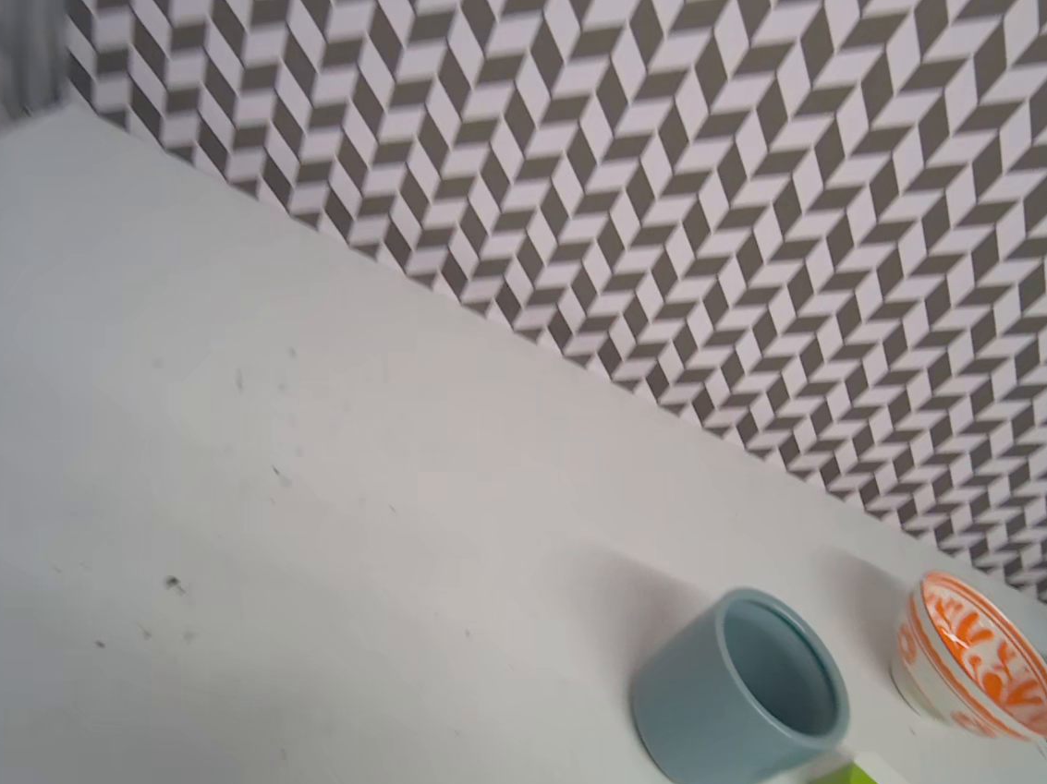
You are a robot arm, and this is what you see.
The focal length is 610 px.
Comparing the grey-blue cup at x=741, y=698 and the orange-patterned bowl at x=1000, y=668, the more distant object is the orange-patterned bowl.
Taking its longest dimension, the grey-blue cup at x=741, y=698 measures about 100 millimeters.
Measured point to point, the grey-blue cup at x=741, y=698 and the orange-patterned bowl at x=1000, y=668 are 321 millimeters apart.
